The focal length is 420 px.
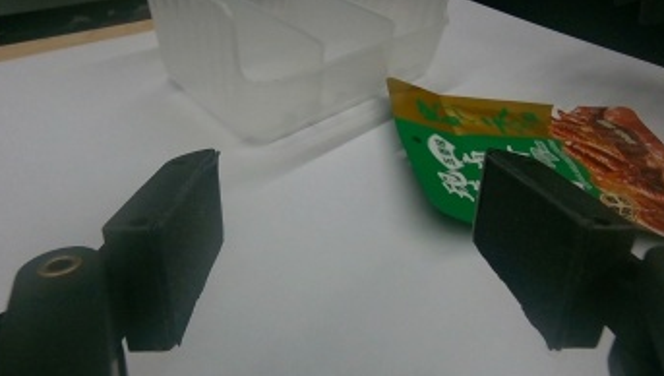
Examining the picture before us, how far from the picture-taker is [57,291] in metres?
0.061

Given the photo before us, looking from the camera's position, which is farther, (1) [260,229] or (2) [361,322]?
(1) [260,229]

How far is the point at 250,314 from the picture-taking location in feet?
0.620

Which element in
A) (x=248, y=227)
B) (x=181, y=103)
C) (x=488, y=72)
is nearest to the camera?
(x=248, y=227)

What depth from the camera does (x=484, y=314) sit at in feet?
0.673

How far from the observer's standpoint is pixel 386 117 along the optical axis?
33.7 centimetres

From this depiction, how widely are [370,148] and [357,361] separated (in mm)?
161

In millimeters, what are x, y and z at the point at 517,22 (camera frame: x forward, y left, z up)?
(564, -248, 221)

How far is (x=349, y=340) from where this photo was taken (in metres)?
0.186

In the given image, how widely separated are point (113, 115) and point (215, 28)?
0.363ft

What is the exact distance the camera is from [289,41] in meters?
0.299

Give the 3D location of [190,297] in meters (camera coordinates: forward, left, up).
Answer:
(0.083, 0.028, -0.022)

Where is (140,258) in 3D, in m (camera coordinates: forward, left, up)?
(0.069, 0.032, -0.012)

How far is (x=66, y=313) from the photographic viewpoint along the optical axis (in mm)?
57

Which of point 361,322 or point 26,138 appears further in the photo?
point 26,138

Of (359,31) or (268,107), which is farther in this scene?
(359,31)

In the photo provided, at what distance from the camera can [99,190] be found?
0.774ft

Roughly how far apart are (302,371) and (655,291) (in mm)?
138

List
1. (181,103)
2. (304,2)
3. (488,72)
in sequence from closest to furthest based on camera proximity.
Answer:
1. (181,103)
2. (304,2)
3. (488,72)

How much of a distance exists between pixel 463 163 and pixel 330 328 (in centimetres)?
15.7

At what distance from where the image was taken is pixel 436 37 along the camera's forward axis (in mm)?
368

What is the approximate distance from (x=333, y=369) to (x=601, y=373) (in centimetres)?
12.1
